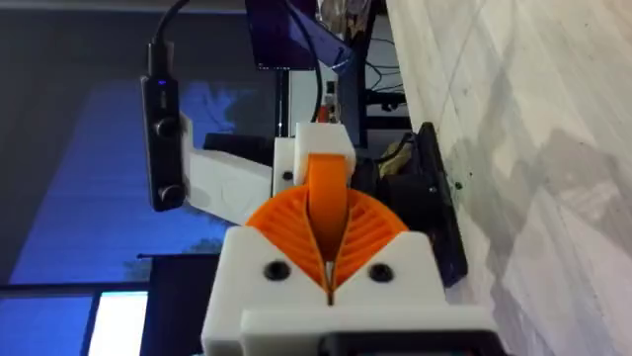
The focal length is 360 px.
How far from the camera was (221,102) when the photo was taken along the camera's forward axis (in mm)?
2680

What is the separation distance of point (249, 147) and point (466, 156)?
22.2 cm

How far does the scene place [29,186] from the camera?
2387 mm

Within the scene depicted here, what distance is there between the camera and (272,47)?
2.01 meters

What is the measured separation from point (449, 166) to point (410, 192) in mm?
54

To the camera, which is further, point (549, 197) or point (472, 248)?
point (472, 248)

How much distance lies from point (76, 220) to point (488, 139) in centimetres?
264.3

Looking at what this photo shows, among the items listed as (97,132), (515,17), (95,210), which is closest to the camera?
(515,17)

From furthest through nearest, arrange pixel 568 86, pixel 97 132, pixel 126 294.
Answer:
1. pixel 97 132
2. pixel 126 294
3. pixel 568 86

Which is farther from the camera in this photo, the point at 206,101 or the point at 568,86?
the point at 206,101

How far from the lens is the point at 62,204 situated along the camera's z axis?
92.63 inches

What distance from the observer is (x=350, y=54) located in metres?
0.91

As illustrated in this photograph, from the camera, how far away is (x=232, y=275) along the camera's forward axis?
126 millimetres

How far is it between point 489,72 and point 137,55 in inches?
125.03

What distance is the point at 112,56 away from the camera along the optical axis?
2897 mm

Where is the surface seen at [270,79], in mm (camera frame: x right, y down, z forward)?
(-385, -714, 2776)

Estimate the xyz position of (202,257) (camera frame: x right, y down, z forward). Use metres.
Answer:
(-0.617, 0.447, 1.902)

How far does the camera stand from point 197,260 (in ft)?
6.22

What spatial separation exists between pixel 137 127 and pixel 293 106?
1146mm

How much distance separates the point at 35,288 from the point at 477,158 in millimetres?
2644

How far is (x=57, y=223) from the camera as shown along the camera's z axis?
7.537 feet

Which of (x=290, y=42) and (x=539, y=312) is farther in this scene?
(x=290, y=42)

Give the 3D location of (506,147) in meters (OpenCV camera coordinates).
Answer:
(0.157, -0.021, 0.305)
